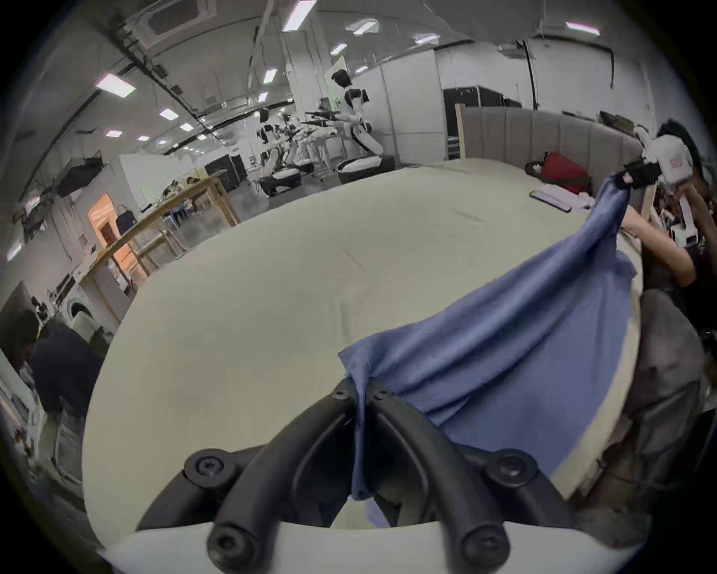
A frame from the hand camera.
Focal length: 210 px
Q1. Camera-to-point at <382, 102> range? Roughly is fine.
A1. approx. 100 inches

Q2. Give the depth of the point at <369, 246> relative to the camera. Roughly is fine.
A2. approx. 17 inches

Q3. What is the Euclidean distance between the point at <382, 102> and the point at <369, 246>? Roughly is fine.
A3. approx. 141 inches

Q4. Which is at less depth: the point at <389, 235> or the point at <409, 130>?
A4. the point at <389, 235>

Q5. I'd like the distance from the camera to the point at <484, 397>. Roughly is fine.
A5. approx. 6 inches

